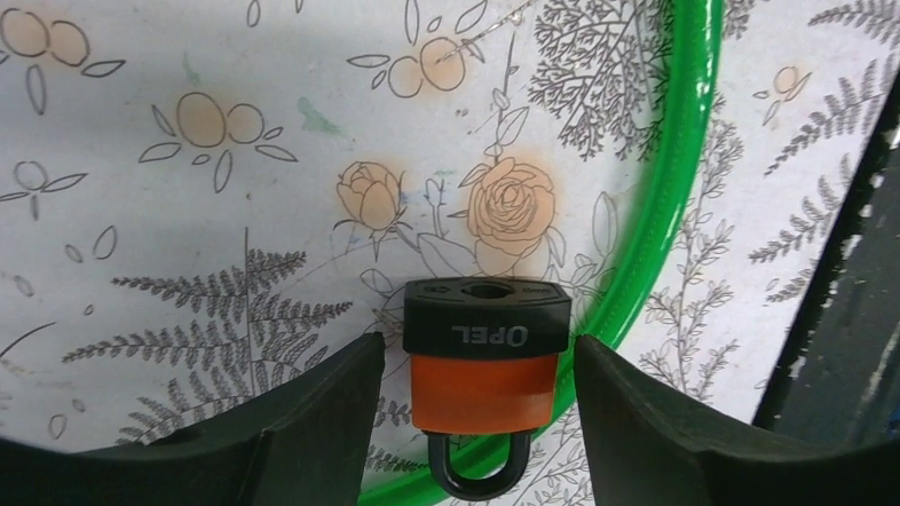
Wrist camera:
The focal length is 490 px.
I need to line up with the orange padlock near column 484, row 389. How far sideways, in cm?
right by 0.2 centimetres
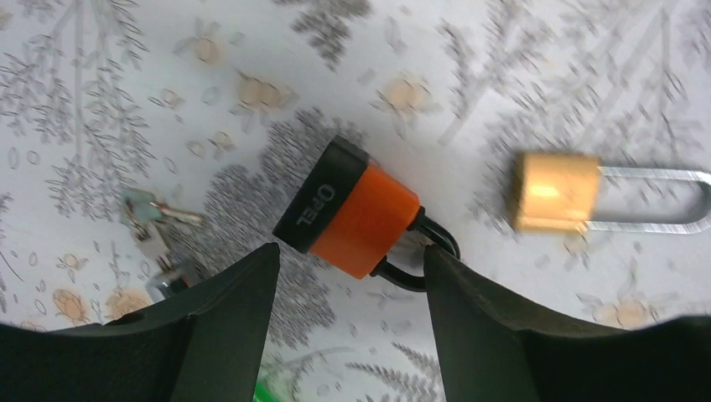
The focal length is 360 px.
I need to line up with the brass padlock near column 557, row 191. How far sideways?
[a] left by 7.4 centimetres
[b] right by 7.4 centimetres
[b]
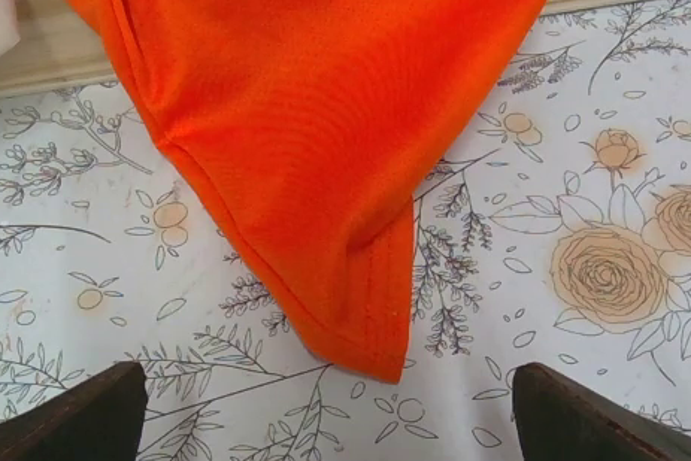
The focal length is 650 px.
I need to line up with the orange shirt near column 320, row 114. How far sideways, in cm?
left by 0.3 centimetres
